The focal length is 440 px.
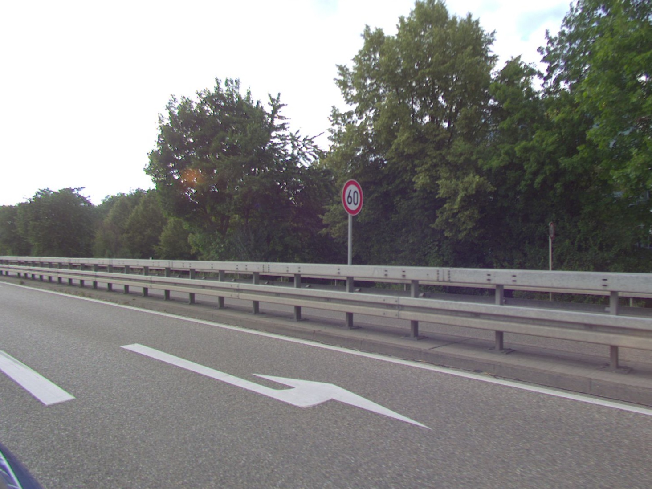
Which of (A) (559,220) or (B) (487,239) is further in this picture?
(B) (487,239)

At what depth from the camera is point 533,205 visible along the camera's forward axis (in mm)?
16890

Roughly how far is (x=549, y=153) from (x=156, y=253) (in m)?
54.3

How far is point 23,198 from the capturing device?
58904 mm

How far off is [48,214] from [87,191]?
1052 centimetres

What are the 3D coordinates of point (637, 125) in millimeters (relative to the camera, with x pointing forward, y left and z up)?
(13244, -9765, 3613)

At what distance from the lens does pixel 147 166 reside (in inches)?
1274

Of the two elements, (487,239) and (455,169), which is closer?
(455,169)

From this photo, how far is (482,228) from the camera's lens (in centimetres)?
1898

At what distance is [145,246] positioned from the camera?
64620mm

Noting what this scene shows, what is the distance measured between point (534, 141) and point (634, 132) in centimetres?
383

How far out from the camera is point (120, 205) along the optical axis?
74392 mm

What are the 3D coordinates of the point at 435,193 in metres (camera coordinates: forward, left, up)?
(20.19, -5.05, 2.31)

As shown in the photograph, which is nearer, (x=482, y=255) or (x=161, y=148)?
(x=482, y=255)

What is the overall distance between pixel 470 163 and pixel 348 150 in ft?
18.6

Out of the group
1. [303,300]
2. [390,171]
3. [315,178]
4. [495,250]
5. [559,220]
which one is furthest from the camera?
[315,178]

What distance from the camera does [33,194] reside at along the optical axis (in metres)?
61.2

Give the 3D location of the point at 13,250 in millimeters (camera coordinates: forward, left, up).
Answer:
(72186, 48288, -807)

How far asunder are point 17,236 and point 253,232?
5877cm

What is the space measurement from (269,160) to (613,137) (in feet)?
80.5

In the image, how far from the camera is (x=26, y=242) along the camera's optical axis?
6980cm

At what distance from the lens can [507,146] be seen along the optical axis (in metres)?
16.0

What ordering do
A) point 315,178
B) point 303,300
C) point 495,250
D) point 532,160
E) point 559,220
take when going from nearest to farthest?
point 303,300 < point 532,160 < point 559,220 < point 495,250 < point 315,178
